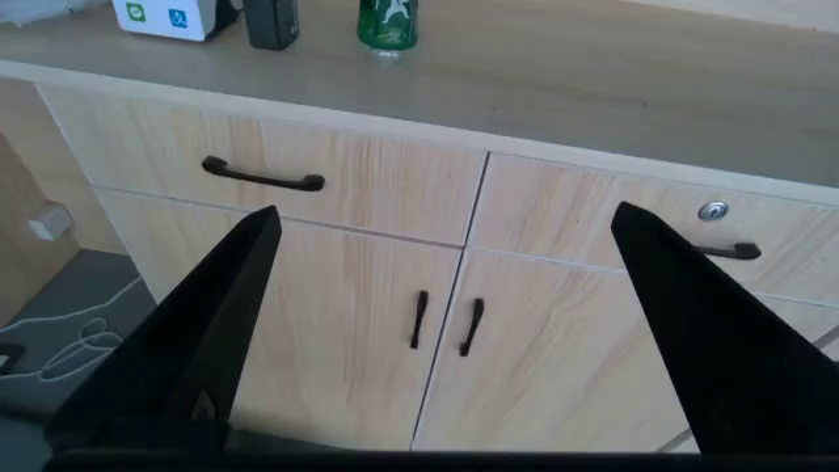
What is the longest dimension of the drawer at (400, 189)?

16.9 inches

What depth would a depth sensor at the camera report for the drawer at (400, 189)?

17.1 inches

